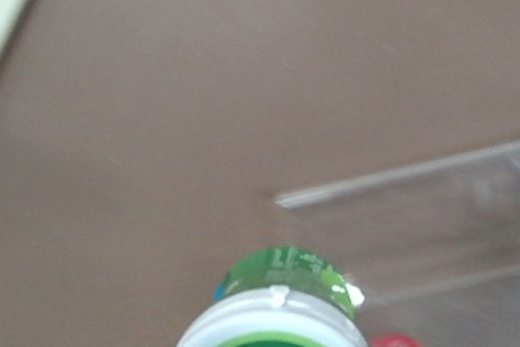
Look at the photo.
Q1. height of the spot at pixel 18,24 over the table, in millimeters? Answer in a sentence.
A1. Its height is 0 mm.

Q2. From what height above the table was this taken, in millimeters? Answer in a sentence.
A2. It's 497 mm up.

